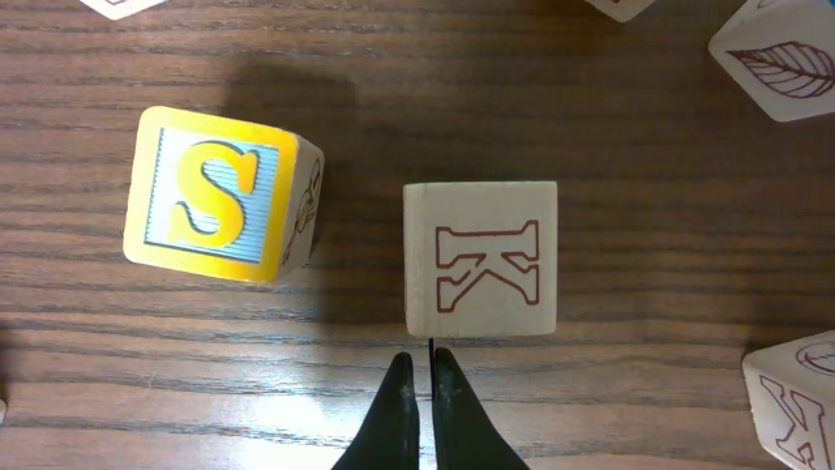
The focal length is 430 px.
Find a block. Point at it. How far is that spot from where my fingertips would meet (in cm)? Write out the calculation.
Where the fingertips would meet: pixel (412, 388), depth: about 9.5 cm
Block: pixel (479, 226), depth: about 8.1 cm
Forward = object depth - fingertip depth = 8.1 - 9.5 = -1.4 cm
Right of the fingertips: about 1.3 cm
Down from the fingertips: about -3.6 cm
Total distance = sqrt(forward^2 + right^2 + down^2) = sqrt((-1.4)^2 + 1.3^2 + (-3.6)^2) = 4.1 cm
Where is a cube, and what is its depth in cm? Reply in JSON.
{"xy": [789, 370], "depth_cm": 10.4}
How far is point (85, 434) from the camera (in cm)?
11.2
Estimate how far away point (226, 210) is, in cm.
8.0
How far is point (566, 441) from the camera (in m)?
0.117
